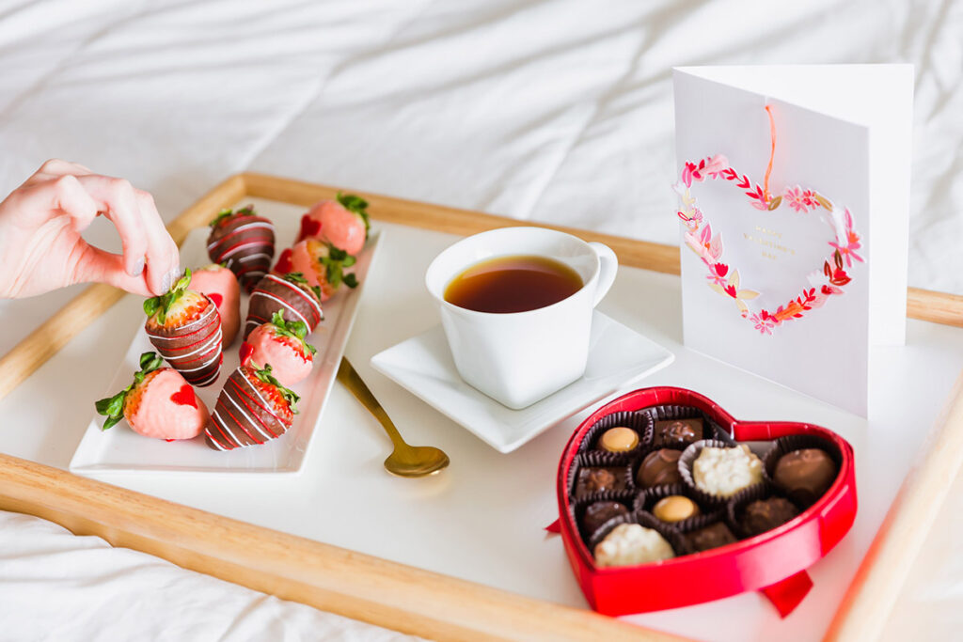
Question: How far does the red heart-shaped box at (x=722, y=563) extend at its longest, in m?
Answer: 0.141

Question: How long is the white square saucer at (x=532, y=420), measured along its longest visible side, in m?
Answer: 0.175

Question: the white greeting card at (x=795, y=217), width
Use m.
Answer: 0.125

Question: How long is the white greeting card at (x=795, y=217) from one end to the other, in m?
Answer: 0.181

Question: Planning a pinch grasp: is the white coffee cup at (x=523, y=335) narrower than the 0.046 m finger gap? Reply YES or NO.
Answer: NO.

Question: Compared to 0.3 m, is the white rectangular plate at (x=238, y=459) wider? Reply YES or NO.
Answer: NO.

